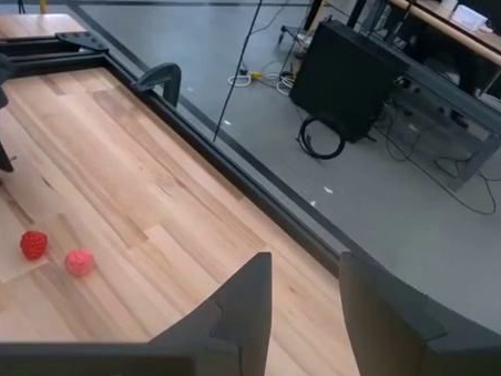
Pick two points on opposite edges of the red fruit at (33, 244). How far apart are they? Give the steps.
Real span ≈ 2.8 cm
Edge pixels: (33, 231), (33, 260)
Span in the image = 260 − 231 = 29 px
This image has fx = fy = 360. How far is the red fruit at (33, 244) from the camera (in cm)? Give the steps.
Depth = focal length × real span / span in the image = 360 × 2.8 / 29 = 34.8 cm
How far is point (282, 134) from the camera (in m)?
2.250
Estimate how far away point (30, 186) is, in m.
0.404
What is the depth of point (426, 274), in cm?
181.5
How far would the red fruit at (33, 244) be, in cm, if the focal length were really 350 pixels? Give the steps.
Depth = focal length × real span / span in the image = 350 × 2.8 / 29 = 33.8 cm
